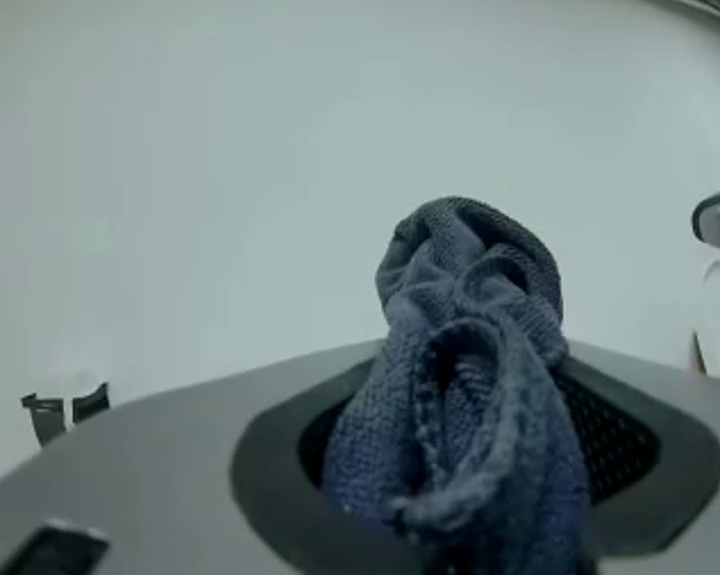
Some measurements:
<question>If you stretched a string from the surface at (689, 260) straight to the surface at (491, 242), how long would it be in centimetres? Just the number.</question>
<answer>160.0</answer>
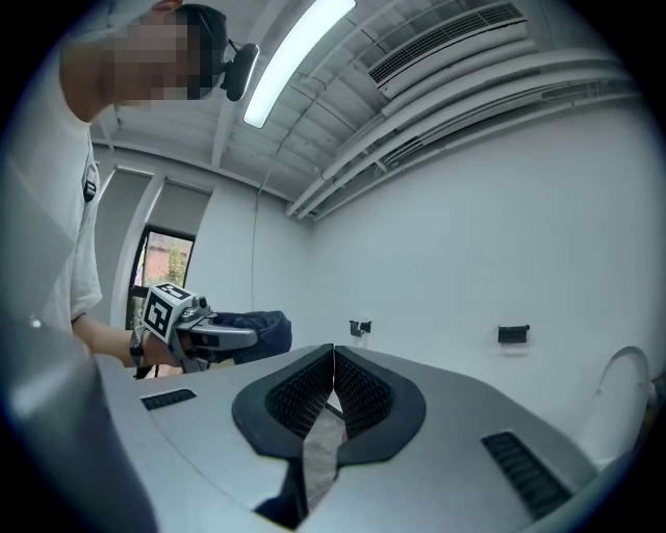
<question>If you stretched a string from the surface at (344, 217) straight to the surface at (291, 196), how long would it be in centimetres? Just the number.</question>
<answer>83.8</answer>
